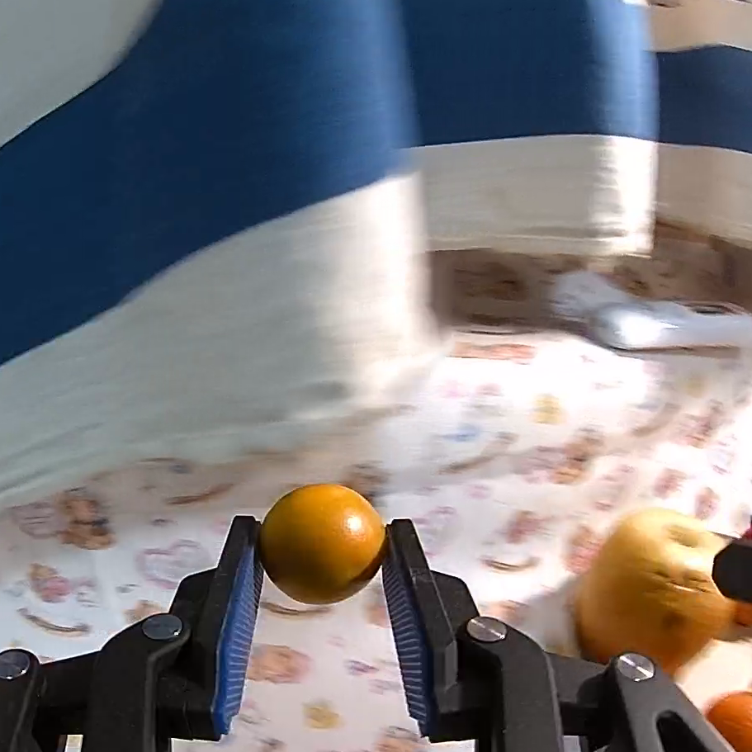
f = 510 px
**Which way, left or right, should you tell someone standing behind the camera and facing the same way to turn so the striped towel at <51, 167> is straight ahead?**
left

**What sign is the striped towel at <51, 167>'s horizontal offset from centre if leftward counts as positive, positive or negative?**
positive

